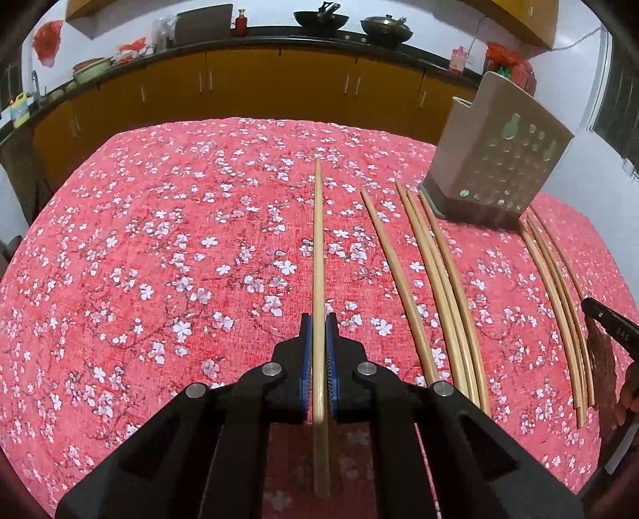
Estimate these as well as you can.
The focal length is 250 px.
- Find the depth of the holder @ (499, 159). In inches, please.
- 6.1 inches.
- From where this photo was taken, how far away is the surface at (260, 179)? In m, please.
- 0.208 meters.
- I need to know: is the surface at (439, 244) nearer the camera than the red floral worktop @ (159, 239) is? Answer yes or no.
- No.
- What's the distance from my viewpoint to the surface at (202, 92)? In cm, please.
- 95.9 centimeters.
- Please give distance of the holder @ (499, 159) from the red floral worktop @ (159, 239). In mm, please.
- 277 millimeters.
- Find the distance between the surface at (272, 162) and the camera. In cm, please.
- 22.8 centimeters.
